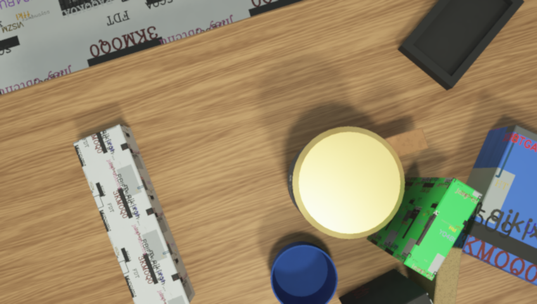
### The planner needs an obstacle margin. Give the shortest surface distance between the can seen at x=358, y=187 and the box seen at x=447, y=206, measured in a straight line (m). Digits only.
0.014

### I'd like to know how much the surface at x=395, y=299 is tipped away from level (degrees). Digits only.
90

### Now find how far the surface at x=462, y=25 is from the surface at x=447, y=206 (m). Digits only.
0.199

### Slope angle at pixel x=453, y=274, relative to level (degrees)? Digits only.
0

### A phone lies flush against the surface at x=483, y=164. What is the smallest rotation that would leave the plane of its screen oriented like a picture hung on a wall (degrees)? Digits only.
0

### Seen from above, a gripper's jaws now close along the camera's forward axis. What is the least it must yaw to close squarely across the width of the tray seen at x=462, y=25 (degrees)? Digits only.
50

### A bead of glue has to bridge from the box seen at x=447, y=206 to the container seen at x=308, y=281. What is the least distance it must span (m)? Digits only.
0.035

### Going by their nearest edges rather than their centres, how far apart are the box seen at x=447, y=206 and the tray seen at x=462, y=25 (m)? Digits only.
0.084

